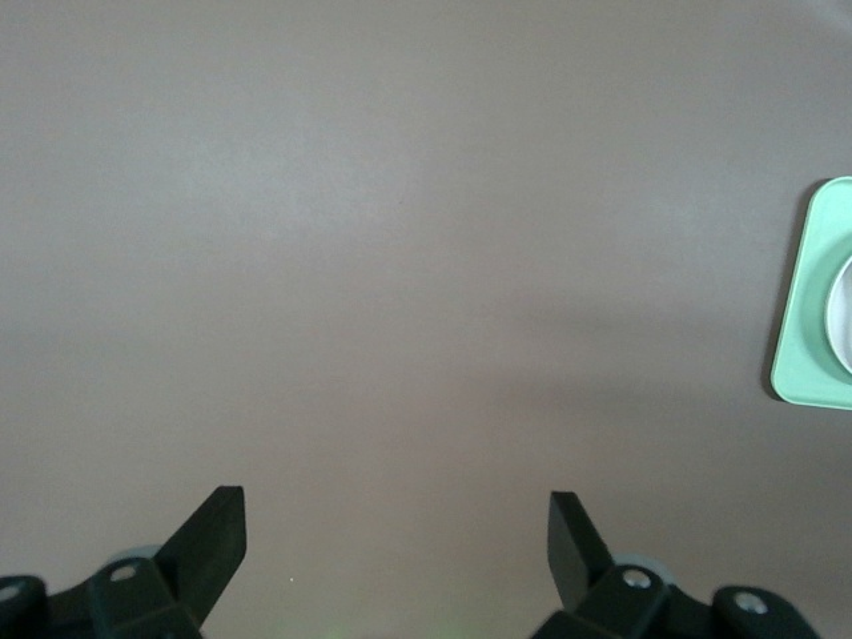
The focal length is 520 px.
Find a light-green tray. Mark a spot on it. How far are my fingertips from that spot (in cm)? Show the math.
Where the fingertips would meet: at (397, 520), depth ~ 16.4 cm
Light-green tray: at (808, 376), depth ~ 61.7 cm
Ahead = object depth - fingertip depth = 61.7 - 16.4 = 45.3 cm
Right of the fingertips ~ 46.7 cm
Down from the fingertips ~ -0.1 cm
Distance = sqrt(ahead**2 + right**2 + down**2) = sqrt(45.3**2 + 46.7**2 + (-0.1)**2) = 65.1 cm
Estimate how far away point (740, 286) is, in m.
0.608
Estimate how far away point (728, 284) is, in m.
0.608
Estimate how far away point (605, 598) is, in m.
0.102
